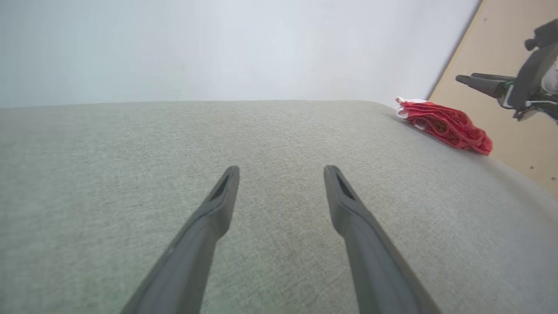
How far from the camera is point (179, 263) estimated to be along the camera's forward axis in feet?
0.192

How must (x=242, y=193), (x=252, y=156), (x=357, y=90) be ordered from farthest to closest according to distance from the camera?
(x=357, y=90) → (x=252, y=156) → (x=242, y=193)

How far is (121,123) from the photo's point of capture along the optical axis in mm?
186

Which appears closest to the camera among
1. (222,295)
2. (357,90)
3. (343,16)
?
(222,295)

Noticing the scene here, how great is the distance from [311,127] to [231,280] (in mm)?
208

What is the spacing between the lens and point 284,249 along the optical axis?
4.61 inches

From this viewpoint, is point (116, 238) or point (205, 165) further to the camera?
point (205, 165)

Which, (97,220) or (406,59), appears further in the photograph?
(406,59)

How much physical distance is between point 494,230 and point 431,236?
92mm

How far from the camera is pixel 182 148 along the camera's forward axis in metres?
0.170

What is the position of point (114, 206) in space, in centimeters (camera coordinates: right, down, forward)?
(-9.0, 2.2, 11.2)

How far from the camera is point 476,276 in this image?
0.139 meters

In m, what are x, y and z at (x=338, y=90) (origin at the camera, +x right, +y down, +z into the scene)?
(0.201, -0.259, 0.718)

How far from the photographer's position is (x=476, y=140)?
32.3 cm

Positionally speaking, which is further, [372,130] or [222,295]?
[372,130]

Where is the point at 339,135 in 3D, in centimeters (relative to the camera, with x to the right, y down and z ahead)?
(7.5, -3.8, 26.4)

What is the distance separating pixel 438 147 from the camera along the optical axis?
0.329m

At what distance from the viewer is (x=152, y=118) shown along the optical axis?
20.6 cm

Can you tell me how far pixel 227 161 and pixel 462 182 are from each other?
0.274 meters

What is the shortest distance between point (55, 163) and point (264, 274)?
0.148 metres

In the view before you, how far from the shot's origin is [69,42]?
12.90 inches

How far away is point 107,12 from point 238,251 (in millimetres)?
463

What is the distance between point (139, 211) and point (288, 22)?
558 mm
